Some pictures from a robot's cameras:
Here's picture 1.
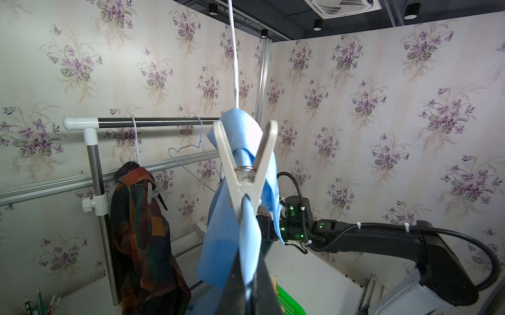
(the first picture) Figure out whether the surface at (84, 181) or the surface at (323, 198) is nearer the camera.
the surface at (84, 181)

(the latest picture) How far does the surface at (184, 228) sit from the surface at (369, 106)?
approx. 987 millimetres

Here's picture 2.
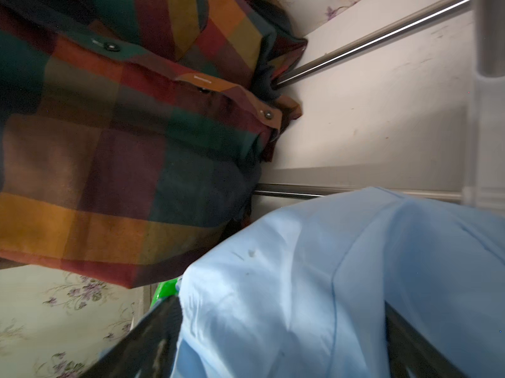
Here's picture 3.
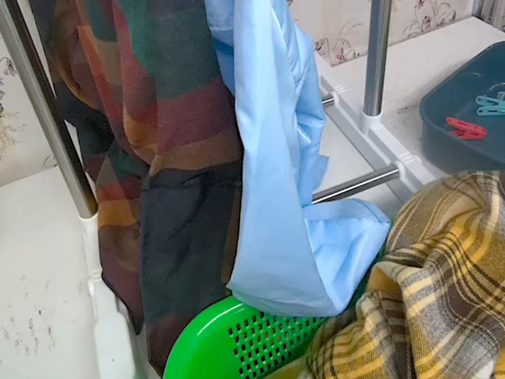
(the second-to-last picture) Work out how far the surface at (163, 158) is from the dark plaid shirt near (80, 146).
approx. 60 millimetres

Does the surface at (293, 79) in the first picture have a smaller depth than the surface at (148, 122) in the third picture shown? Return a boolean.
false

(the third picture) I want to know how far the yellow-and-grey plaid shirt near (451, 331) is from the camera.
approx. 339 millimetres

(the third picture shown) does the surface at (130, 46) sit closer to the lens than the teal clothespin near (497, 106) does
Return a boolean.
true

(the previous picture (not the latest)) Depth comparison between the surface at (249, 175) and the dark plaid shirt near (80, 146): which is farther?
the surface at (249, 175)

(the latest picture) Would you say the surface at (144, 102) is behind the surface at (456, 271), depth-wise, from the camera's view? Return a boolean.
false

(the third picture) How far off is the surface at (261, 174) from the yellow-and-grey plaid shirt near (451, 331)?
approx. 182 millimetres

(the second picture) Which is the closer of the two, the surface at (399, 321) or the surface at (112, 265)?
the surface at (399, 321)

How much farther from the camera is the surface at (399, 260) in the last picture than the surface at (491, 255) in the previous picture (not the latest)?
316 millimetres

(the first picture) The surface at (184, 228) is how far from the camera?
approx. 902 millimetres

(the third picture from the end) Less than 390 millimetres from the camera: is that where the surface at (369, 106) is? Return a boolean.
false

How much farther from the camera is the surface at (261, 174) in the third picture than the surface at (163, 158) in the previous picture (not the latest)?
49 millimetres

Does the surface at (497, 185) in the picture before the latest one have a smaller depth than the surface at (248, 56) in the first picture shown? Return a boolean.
true

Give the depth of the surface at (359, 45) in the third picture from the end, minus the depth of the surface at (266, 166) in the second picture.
356 millimetres

